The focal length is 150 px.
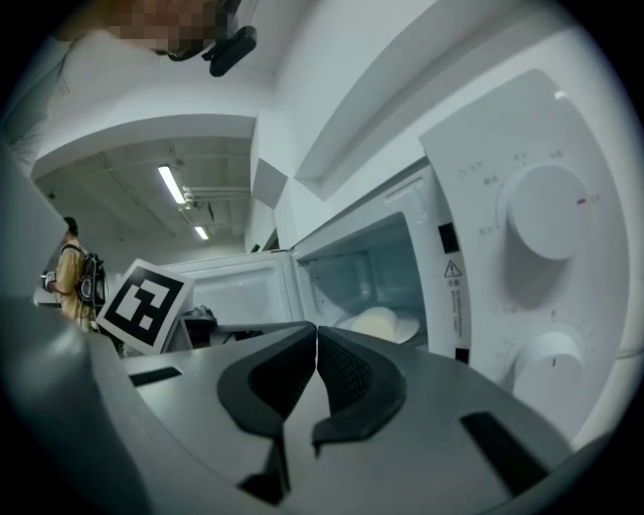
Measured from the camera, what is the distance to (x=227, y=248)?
498.6cm

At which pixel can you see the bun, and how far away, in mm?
(376, 323), 234 mm

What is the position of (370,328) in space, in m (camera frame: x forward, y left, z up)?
(0.232, -0.085, -0.126)

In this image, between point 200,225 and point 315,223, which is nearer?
point 315,223

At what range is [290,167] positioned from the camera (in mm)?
801

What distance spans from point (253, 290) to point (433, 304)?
1.104 feet

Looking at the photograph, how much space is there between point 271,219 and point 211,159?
203.7 cm

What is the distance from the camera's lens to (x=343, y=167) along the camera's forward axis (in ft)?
2.206

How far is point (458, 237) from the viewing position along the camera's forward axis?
0.071 meters

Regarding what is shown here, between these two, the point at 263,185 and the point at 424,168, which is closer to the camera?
the point at 424,168

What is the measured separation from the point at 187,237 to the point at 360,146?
6.251 m

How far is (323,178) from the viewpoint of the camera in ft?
2.716

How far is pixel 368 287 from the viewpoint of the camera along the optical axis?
481 millimetres

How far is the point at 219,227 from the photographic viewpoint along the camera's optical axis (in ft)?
14.526

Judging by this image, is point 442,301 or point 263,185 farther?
point 263,185

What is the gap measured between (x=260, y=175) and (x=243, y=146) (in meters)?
2.012

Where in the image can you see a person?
(71, 277)

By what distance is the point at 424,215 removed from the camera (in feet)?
0.366

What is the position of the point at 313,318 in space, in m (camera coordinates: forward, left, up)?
(0.356, 0.017, -0.161)
